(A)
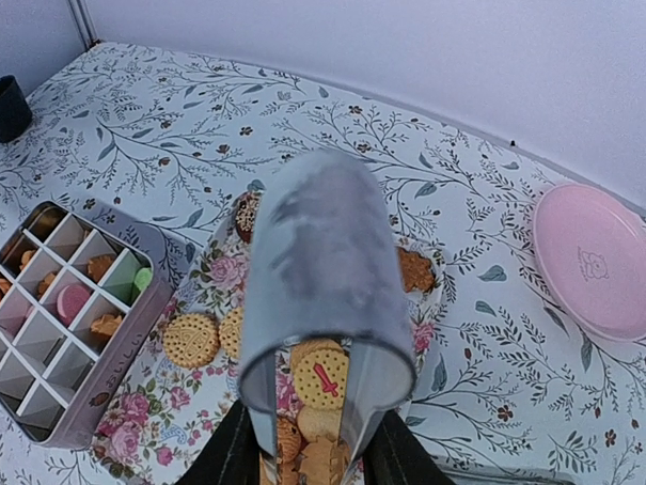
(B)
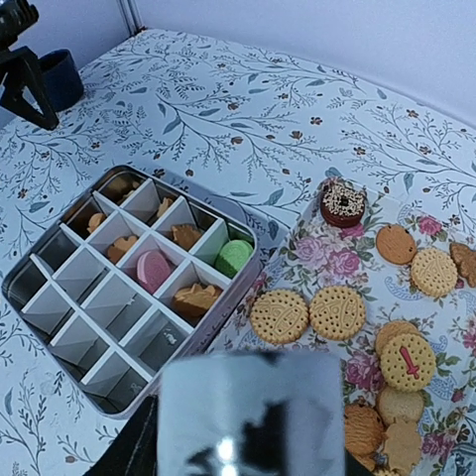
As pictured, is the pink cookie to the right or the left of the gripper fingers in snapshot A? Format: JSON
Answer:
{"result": "left"}
